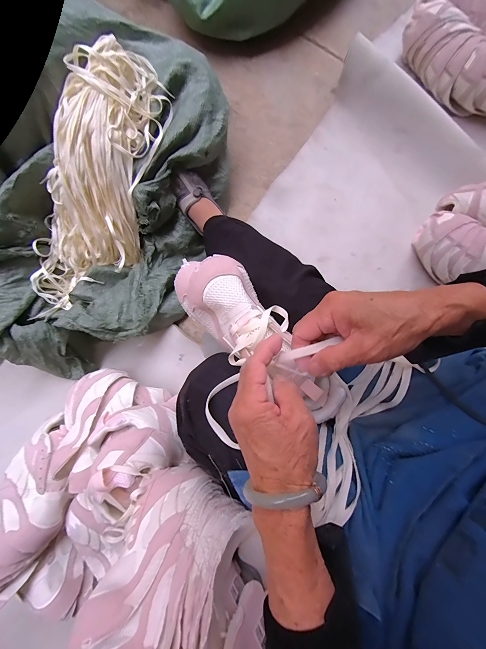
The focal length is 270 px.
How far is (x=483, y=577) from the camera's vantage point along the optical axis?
0.628 feet

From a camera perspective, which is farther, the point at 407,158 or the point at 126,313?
the point at 407,158

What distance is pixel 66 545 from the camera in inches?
21.58

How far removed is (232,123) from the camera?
818 millimetres

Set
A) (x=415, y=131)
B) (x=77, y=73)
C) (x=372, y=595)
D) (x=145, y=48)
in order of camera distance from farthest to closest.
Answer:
(x=415, y=131) > (x=145, y=48) > (x=77, y=73) > (x=372, y=595)

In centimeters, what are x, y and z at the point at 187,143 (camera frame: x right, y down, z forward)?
(-11.8, -38.8, 58.8)

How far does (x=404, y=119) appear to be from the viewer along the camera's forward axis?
74.0cm

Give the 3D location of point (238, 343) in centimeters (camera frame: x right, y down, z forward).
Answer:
(-0.5, 2.2, 32.2)

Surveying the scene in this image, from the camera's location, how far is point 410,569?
0.802 ft

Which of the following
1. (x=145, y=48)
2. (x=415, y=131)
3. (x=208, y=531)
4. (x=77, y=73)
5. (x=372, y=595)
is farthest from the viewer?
(x=415, y=131)

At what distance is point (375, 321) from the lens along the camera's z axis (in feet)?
0.69

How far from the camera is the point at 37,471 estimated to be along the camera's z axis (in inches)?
20.30

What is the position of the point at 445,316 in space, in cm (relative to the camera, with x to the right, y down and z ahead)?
(15.1, -0.6, 20.5)

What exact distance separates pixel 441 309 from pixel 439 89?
987 millimetres

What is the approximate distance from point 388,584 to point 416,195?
868 mm

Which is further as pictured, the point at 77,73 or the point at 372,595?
the point at 77,73

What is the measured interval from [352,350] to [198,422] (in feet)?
0.69

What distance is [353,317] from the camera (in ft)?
0.71

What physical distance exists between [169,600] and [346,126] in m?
1.07

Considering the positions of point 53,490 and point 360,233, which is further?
point 360,233

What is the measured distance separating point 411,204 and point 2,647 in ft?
4.73

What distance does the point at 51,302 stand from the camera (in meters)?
0.64

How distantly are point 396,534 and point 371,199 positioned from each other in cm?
79.6
